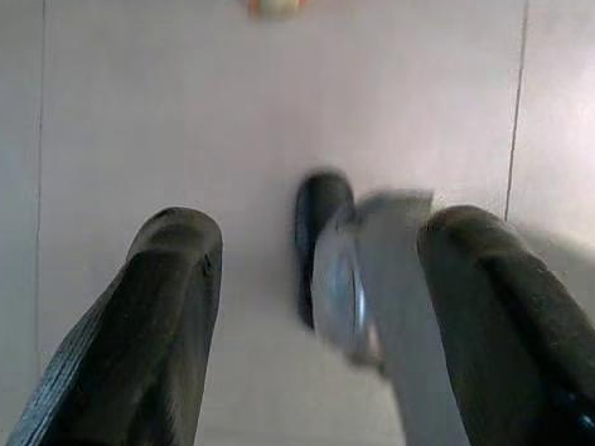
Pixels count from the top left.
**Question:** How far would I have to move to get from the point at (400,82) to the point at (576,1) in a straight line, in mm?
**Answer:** 220 millimetres

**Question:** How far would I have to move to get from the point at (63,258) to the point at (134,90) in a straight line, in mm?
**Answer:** 229 millimetres

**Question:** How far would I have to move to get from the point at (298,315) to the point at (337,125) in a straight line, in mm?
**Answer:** 236 millimetres

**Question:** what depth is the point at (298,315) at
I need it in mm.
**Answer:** 635 millimetres

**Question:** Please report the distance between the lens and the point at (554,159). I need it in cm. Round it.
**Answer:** 60 centimetres

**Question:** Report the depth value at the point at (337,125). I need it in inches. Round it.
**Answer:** 24 inches

